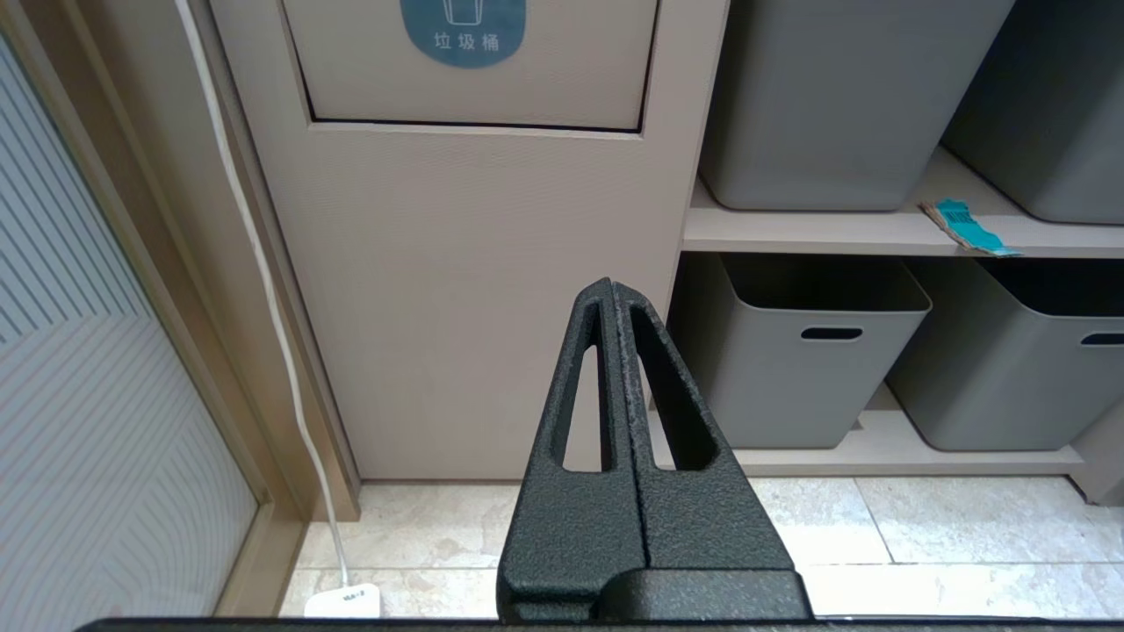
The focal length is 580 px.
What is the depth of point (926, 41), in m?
0.535
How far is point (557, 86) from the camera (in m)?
0.514
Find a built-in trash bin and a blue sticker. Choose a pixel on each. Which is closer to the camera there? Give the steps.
Built-in trash bin: pixel (794, 323), depth ≈ 72.1 cm
Blue sticker: pixel (466, 32), depth ≈ 47.8 cm
Comparison: 47.8 < 72.1
Closer: blue sticker
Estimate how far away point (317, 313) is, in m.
0.664
